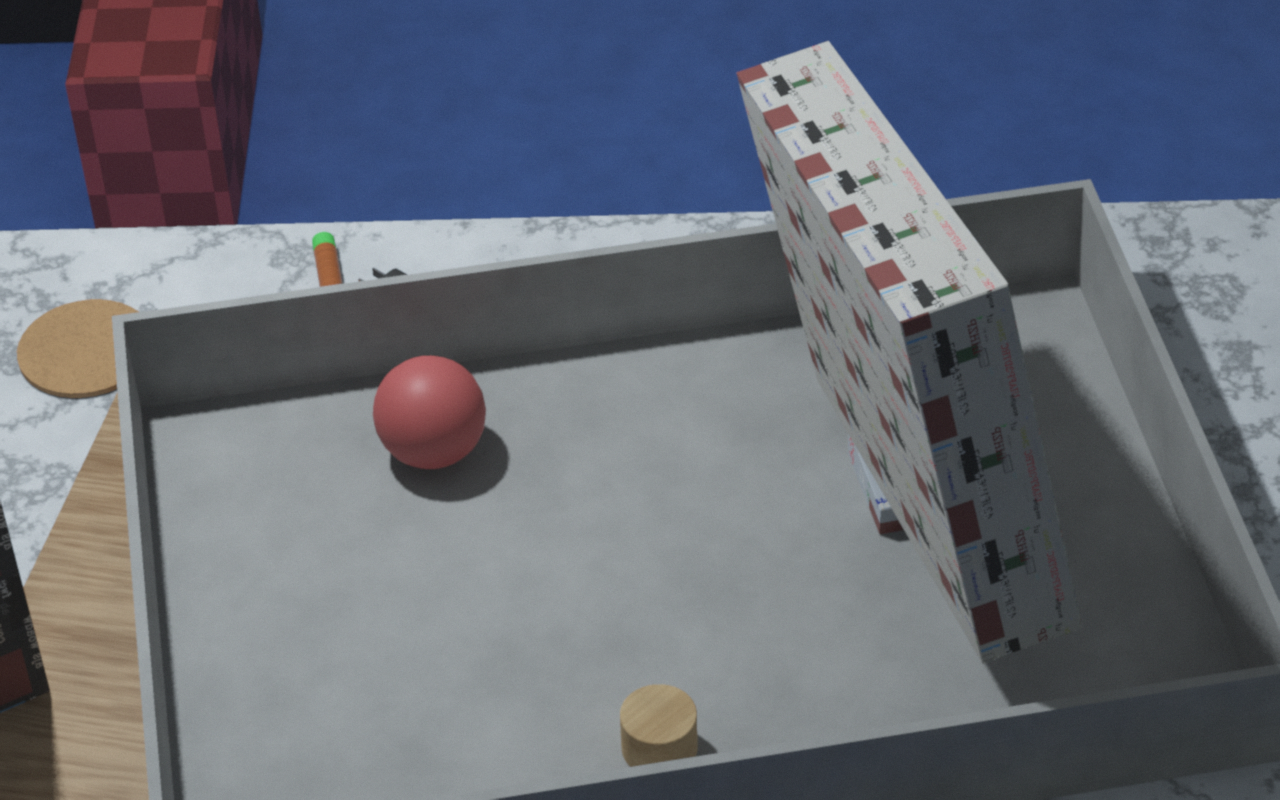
The z-distance from the camera to the box at column 914, row 349 is 1.4 m.
The camera sees the ball at column 429, row 412 at a depth of 1.7 m.
Of pixel column 353, row 1 and pixel column 730, row 384, the more distant from the viewpoint is pixel column 353, row 1.
Of the cylinder at column 658, row 725 and the coaster at column 72, row 349, the shallower in depth is the cylinder.
The distance separating pixel column 808, row 553 and the coaster at column 72, row 349 is roughly 0.5 m.
The depth at pixel column 677, row 665 is 1.6 m.
The estimated depth of pixel column 808, row 553 from the camera is 1.7 m.
